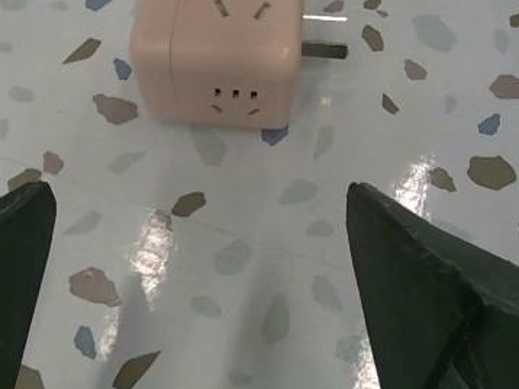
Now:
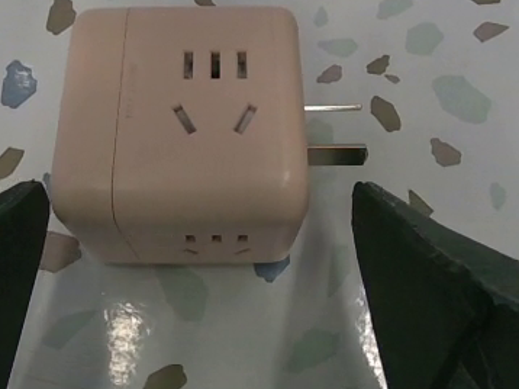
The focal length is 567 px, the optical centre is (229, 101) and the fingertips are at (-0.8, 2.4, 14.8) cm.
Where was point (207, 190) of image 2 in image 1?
[233, 53]
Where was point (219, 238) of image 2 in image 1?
[237, 94]
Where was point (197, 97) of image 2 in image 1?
out of view
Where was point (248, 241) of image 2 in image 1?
[257, 99]
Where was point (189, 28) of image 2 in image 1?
out of view
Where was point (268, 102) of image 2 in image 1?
[279, 2]
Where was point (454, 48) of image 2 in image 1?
out of view
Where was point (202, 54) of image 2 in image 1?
out of view
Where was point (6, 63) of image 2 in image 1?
out of view
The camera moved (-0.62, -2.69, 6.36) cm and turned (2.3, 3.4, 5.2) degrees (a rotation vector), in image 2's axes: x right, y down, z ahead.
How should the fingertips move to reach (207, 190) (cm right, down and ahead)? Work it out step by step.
In image 1: (233, 53)
Lens distortion: small
Corrected for the turn = (233, 53) rotated by (-2.3, -3.4, -5.2) degrees = (196, 77)
Disparity in y = 77 - 190 = -113 px
Pixels from centre = 77 - 101 = -24 px
Depth = (focal length * move down - pixels from centre * move ahead) / disparity = (567 * (-2.69) - (-24) * 6.36) / (-113) = (-1525.23 - (-152.64)) / (-113) = -1372.59 / (-113) = 12.1 cm
Right of the camera = (x - centre x) * depth / focal length = (207 - 229) * 12.1 / 567 = -0.5 cm
Down from the camera = (y - centre y) * depth / focal length = (190 - 101) * 12.1 / 567 = 1.9 cm
From the fingertips = (right, down, depth) - fingertips = (-0.5, 1.9, 12.1) - (-0.8, 2.4, 14.8) = (0.3, -0.5, -2.7) cm
Is that point where the fingertips would close? no
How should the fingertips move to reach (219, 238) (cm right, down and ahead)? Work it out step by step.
In image 1: (237, 94)
Lens distortion: small
Corrected for the turn = (237, 94) rotated by (-2.3, -3.4, -5.2) degrees = (204, 118)
Disparity in y = 118 - 238 = -120 px
Pixels from centre = 118 - 101 = 17 px
Depth = (focal length * move down - pixels from centre * move ahead) / disparity = (567 * (-2.69) - 17 * 6.36) / (-120) = (-1525.23 - 108.12) / (-120) = -1633.35 / (-120) = 13.6 cm
Right of the camera = (x - centre x) * depth / focal length = (219 - 229) * 13.6 / 567 = -0.2 cm
Down from the camera = (y - centre y) * depth / focal length = (238 - 101) * 13.6 / 567 = 3.3 cm
From the fingertips = (right, down, depth) - fingertips = (-0.2, 3.3, 13.6) - (-0.8, 2.4, 14.8) = (0.6, 0.9, -1.2) cm
Is that point where the fingertips would close? yes
